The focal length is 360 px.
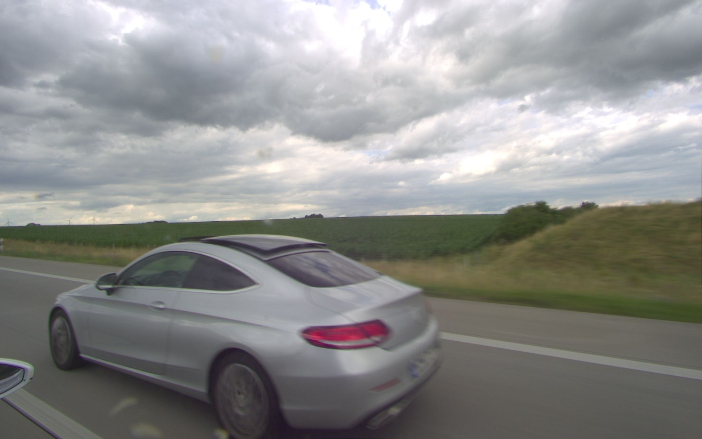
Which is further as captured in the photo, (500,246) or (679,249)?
(500,246)

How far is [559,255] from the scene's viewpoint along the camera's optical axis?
21011 mm

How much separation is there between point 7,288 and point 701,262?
1080 inches

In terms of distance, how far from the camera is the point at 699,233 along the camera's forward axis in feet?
64.8

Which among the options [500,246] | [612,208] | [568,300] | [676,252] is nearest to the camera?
[568,300]

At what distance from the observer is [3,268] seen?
14328 mm

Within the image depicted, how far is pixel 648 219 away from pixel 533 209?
73.2ft

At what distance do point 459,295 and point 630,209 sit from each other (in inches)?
876

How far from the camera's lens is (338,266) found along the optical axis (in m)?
2.36

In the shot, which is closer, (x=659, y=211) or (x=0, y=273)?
(x=0, y=273)

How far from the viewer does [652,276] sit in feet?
55.4

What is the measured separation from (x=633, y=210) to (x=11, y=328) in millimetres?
29393

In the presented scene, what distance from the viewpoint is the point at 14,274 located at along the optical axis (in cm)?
1240

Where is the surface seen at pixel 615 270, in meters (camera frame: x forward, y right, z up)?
(18.80, 13.85, -2.21)

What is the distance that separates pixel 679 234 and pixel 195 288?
1029 inches

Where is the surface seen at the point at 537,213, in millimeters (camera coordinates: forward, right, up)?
(39374, 20372, 1316)

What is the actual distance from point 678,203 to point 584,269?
9.33 meters

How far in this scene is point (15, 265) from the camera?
1574cm

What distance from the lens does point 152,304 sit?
10.3 feet

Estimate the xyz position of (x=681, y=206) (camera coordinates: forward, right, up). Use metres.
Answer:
(22.59, 20.78, 1.17)

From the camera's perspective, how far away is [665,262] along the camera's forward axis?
18423 mm

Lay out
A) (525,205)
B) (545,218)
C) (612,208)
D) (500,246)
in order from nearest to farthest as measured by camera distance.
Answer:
(612,208) → (500,246) → (545,218) → (525,205)

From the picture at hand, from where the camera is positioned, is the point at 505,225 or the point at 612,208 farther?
the point at 505,225
